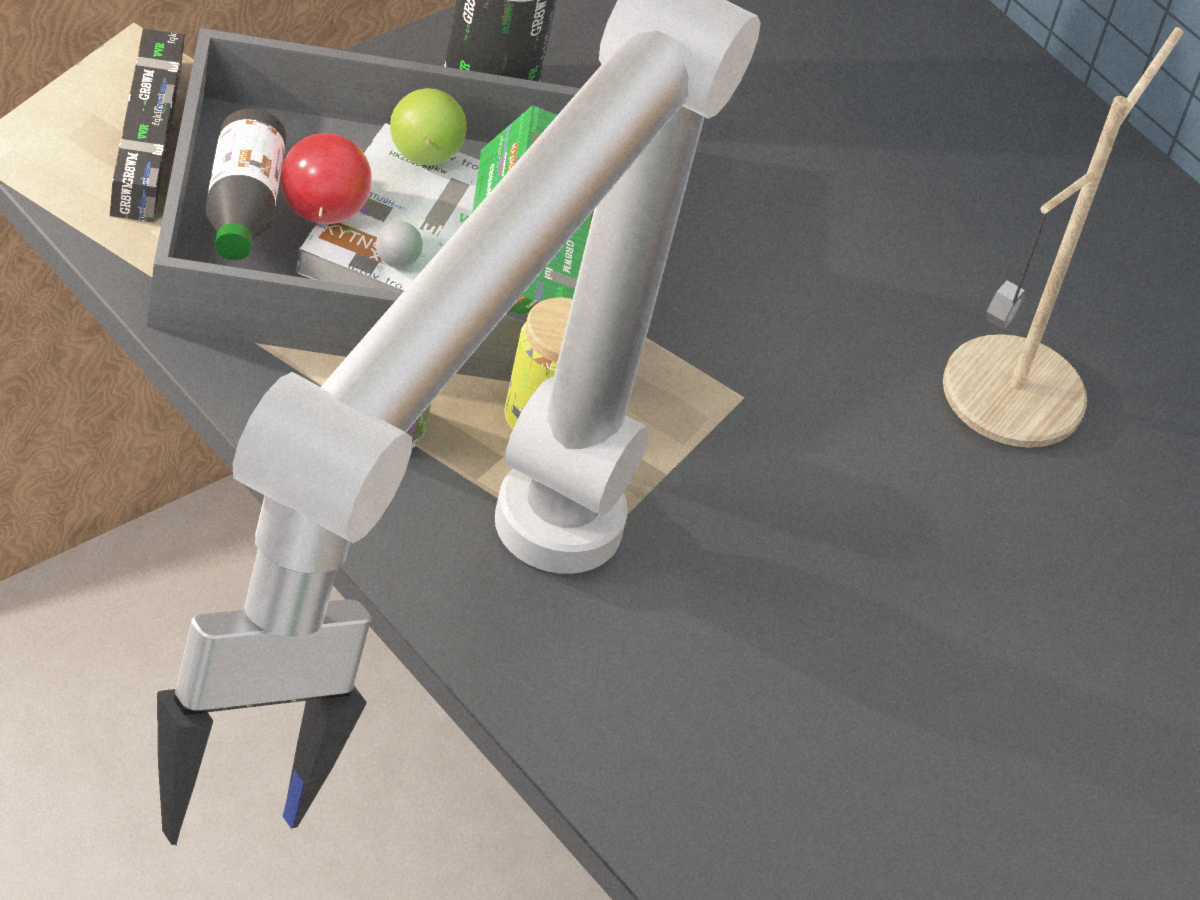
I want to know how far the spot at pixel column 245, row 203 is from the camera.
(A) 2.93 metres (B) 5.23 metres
(A)
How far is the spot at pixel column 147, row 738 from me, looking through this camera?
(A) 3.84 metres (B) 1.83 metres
(A)
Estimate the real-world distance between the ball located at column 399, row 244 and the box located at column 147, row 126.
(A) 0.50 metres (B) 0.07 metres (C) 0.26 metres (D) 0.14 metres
(C)
